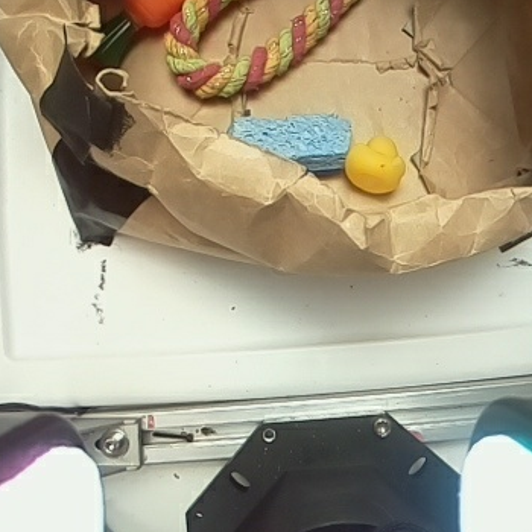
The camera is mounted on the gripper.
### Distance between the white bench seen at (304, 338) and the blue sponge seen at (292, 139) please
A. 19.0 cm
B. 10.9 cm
B

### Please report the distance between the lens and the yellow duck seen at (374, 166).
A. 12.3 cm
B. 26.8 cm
B

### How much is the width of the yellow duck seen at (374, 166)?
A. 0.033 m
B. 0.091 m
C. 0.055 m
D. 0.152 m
A

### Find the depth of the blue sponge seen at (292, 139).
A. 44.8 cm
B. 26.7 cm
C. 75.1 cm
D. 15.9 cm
B

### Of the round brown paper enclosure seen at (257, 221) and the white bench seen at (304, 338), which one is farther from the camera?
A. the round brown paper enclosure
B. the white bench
B

